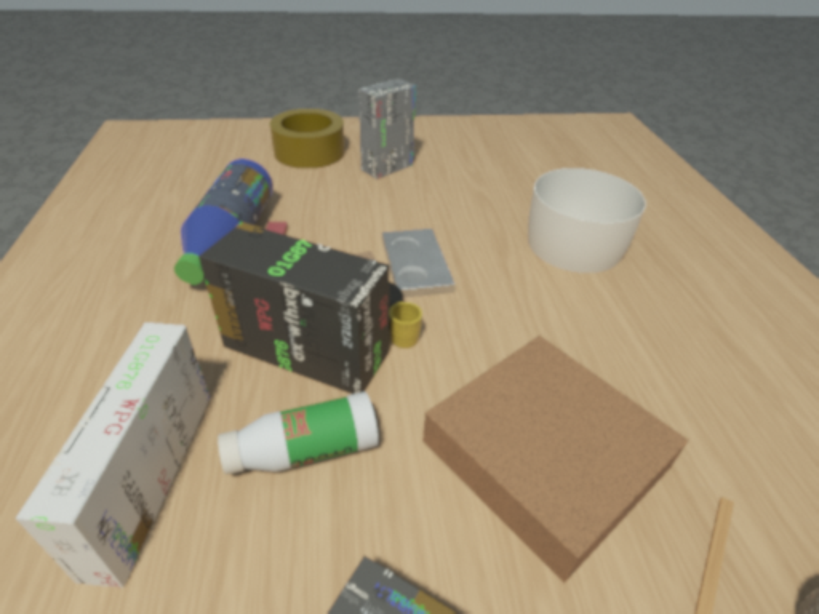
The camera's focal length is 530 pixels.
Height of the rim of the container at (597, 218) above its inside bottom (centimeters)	6.6
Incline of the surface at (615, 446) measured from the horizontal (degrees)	0
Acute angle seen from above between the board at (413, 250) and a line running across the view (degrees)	79
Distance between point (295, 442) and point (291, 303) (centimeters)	10.8
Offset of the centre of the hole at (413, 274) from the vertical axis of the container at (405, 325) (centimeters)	8.8
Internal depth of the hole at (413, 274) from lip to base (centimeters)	0.7
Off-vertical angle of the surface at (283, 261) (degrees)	90
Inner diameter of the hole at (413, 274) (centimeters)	3.1
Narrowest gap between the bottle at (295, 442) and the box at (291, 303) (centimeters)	1.8
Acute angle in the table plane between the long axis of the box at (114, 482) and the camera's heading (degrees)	3
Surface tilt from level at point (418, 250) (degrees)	7
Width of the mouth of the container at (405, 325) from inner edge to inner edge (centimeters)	2.7
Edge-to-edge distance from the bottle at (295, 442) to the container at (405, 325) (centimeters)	8.3
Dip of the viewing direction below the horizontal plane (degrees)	41
